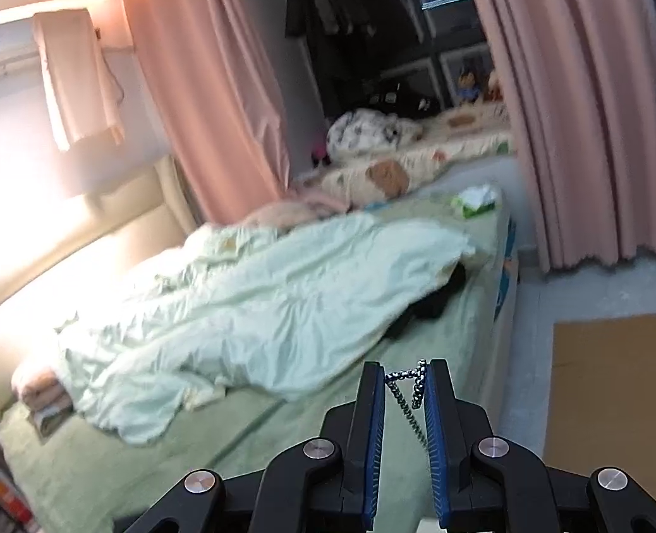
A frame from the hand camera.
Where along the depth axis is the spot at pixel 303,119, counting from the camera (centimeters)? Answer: 233.3
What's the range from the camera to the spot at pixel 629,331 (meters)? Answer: 1.013
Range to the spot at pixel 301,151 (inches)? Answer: 87.5
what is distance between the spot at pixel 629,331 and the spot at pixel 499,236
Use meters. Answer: 0.582
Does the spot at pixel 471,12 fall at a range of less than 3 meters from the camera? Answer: Yep
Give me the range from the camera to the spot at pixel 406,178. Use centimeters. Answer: 175.7
